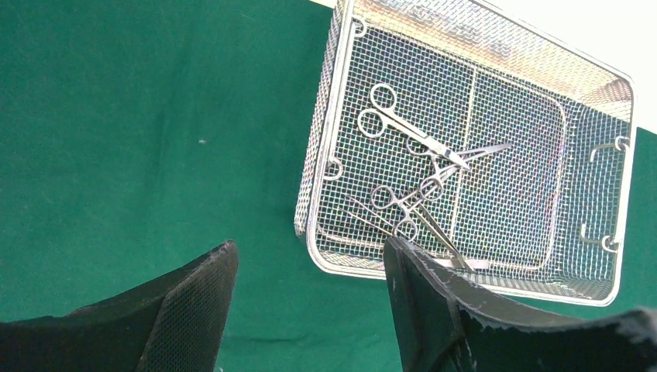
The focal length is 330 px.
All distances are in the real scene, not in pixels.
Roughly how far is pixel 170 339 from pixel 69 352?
0.107 ft

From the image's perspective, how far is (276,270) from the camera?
28.7cm

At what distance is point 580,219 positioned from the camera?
1.259 ft

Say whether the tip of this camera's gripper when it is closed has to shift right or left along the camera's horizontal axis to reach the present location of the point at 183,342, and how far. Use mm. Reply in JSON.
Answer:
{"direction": "left", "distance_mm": 31}

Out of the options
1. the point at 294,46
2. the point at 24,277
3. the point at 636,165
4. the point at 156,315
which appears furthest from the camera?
the point at 636,165

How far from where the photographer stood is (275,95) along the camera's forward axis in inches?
11.44

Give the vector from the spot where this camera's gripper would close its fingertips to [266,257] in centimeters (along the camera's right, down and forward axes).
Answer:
(-5.0, 3.4, 13.6)

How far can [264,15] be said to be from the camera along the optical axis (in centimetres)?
28.9

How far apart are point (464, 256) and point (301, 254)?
180mm

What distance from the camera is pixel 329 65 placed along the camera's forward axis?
0.26 metres

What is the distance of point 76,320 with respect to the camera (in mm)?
62

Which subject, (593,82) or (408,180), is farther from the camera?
(593,82)

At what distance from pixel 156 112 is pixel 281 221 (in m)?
0.13

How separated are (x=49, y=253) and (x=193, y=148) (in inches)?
4.81

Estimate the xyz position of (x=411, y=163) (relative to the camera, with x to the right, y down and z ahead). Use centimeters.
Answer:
(7.8, -2.6, 33.4)

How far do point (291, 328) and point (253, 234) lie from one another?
0.09 metres

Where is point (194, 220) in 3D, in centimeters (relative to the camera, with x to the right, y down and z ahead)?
(-11.2, 2.5, 26.5)

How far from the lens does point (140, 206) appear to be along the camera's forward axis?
0.828ft

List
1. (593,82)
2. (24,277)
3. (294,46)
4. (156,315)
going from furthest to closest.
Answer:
1. (593,82)
2. (294,46)
3. (24,277)
4. (156,315)

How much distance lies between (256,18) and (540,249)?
399mm

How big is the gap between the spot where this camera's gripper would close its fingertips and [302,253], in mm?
153

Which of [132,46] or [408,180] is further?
[408,180]

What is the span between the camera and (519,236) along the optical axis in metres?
0.38

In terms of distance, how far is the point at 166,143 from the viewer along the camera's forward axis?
0.26 metres

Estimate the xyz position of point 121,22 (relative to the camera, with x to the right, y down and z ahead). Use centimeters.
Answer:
(-16.2, -12.7, 25.1)

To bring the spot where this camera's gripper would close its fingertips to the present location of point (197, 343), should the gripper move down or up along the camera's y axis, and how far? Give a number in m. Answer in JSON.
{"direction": "down", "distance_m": 0.021}
